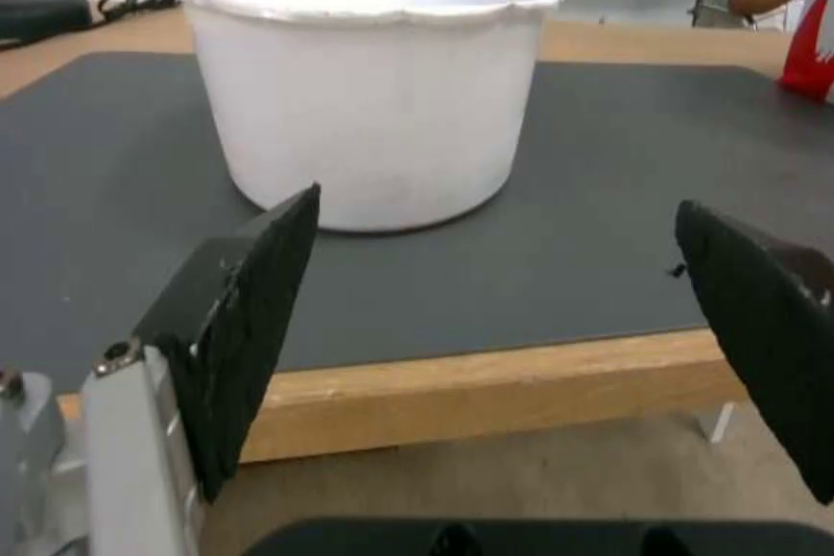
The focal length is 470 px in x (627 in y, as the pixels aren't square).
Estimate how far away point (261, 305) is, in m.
0.097
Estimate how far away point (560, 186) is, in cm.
31.8
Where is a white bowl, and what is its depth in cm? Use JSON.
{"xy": [366, 75], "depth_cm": 21.7}
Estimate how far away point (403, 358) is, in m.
0.193
